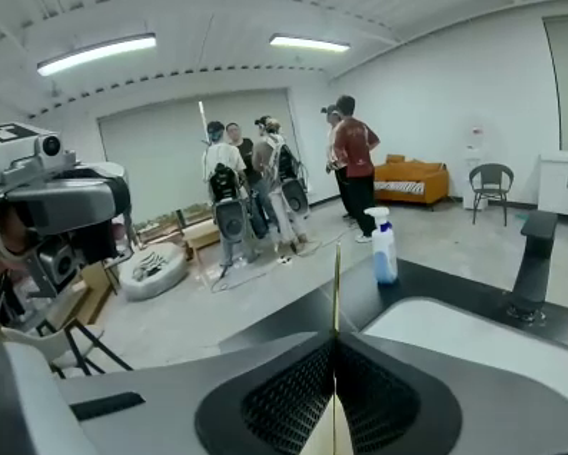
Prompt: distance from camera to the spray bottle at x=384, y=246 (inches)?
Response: about 16.0 in

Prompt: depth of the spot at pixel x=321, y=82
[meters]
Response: about 3.849 m

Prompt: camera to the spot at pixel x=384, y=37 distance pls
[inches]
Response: about 87.3 in

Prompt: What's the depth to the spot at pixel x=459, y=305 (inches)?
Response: about 11.9 in

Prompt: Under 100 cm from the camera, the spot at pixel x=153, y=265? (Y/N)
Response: N

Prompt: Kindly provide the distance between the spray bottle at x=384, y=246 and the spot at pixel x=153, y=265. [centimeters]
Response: about 280.2 cm

